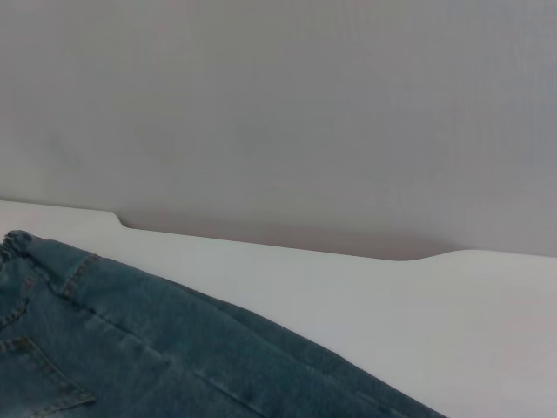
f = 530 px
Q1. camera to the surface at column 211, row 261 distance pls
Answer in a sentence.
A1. From the viewpoint of this photo, the surface at column 211, row 261 is 47.2 cm away.

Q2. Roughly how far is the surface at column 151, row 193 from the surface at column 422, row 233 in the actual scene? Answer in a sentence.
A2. The estimated distance from the surface at column 422, row 233 to the surface at column 151, row 193 is 27.5 cm.

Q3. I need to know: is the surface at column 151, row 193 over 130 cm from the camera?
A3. no

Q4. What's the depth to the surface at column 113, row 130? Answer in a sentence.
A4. The surface at column 113, row 130 is at a depth of 50.2 cm.

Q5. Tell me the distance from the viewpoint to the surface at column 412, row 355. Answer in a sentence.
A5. The camera is separated from the surface at column 412, row 355 by 32.9 cm.

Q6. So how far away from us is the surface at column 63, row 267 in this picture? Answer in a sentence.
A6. The camera's distance to the surface at column 63, row 267 comes out to 48.4 cm.

